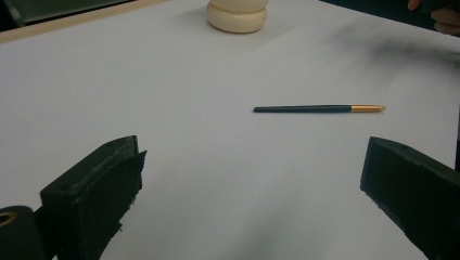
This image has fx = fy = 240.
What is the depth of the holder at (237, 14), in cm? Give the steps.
Real size ≈ 9.6 cm
Edge pixels: (207, 16), (266, 16)
Size in pixels = 266 − 207 = 59 px
Depth = focal length × real size ÷ size in pixels = 240 × 9.6 ÷ 59 = 39.1 cm
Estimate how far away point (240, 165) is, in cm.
20.2
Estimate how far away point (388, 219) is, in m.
0.18
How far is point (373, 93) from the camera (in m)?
0.30
